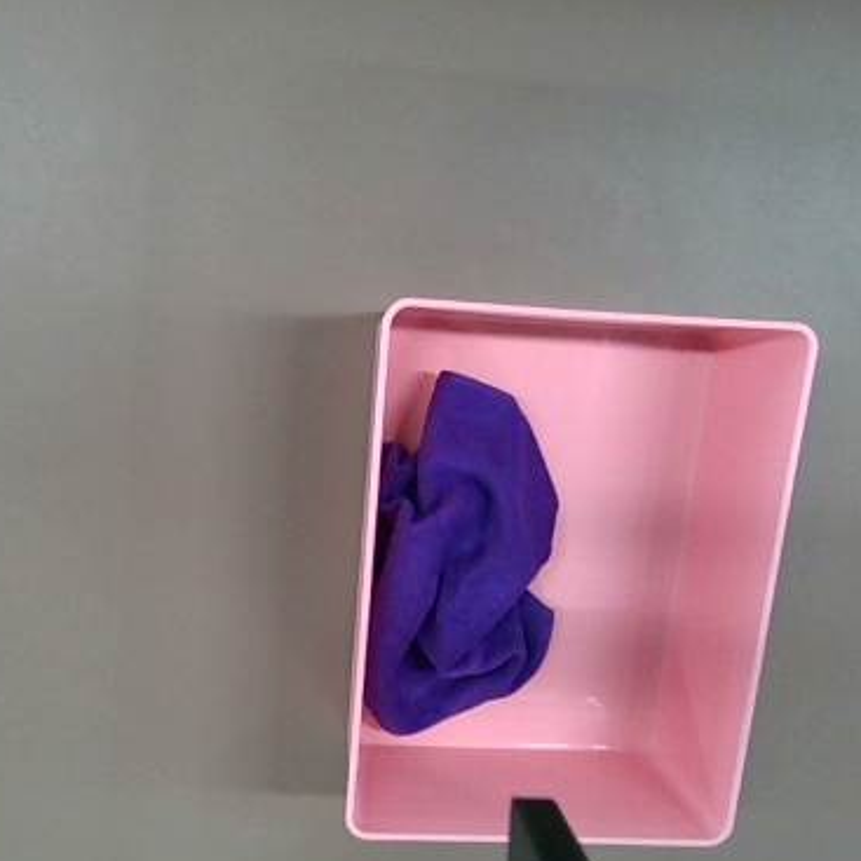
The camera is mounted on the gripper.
- forward gap from the jaw tips along the gripper's pointing direction to the cloth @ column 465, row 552 (inches): 16.1
- fingertip-to-cloth lateral offset (inches; positive means left): -4.4
